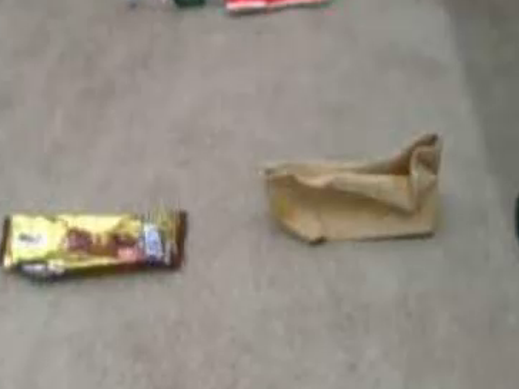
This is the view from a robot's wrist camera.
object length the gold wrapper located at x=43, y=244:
20.2 cm.
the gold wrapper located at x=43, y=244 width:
6.1 cm.
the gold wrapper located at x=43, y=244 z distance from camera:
77.4 cm.
